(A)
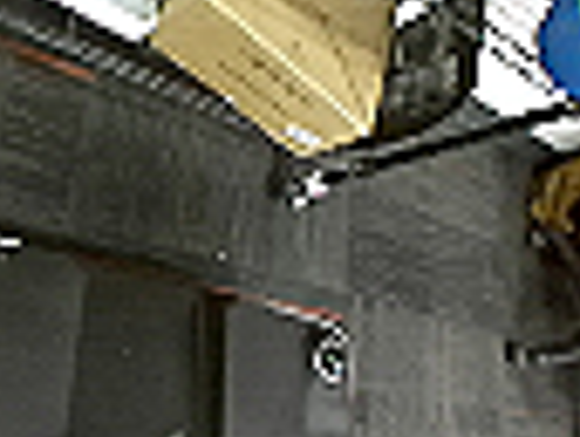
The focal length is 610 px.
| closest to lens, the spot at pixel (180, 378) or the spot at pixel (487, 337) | the spot at pixel (180, 378) |
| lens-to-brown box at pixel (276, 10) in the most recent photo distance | 79.8 cm |
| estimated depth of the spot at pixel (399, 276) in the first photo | 141.0 cm |
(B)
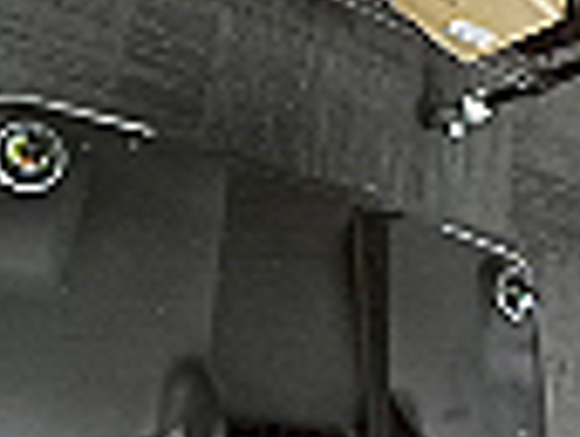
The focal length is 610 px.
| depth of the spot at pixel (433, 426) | 61.4 cm |
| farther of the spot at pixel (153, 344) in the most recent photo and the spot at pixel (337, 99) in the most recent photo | the spot at pixel (337, 99) in the most recent photo |
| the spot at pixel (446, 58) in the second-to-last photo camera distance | 93.4 cm |
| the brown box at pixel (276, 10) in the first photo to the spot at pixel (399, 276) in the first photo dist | 78.1 cm |
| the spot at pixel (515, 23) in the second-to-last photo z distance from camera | 135.5 cm |
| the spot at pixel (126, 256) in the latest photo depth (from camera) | 48.8 cm |
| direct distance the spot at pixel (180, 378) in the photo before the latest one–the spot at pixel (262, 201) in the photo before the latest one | 51.1 cm |
